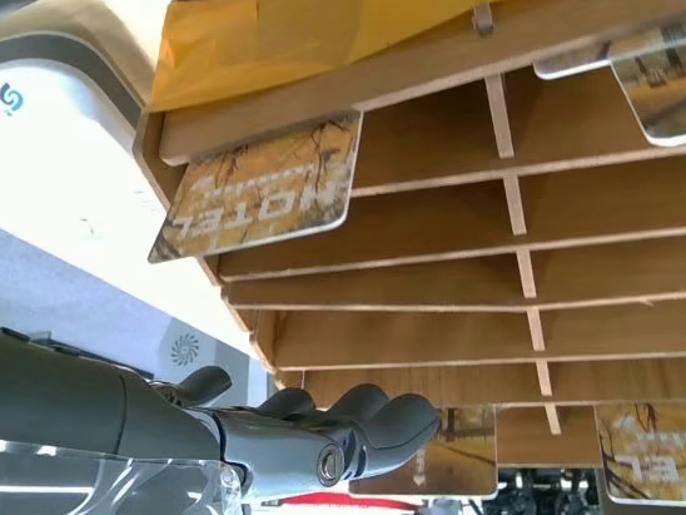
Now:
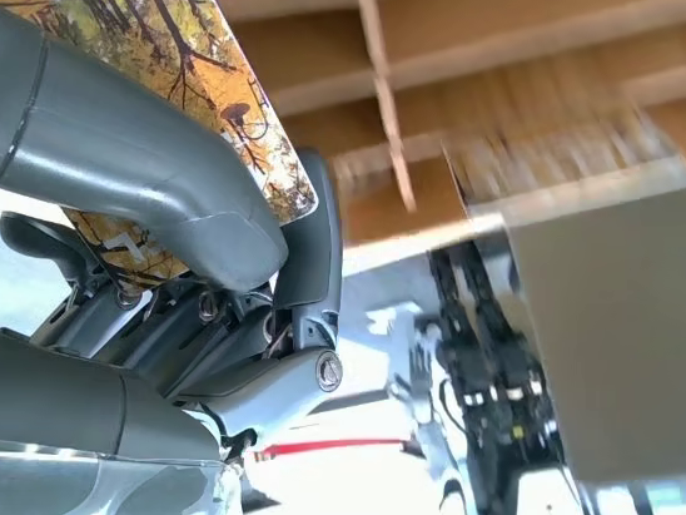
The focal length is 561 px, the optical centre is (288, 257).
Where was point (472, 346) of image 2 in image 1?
hidden
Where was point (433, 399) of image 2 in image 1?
hidden
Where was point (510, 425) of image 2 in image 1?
out of view
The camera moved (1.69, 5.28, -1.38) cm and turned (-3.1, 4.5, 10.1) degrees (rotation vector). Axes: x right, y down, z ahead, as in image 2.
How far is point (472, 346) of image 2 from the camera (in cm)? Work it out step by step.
Match in image 1: hidden, so can't triangulate
Depth ≈ 246.6 cm
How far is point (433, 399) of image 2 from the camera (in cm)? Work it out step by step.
Match in image 1: hidden, so can't triangulate
Depth ≈ 240.5 cm
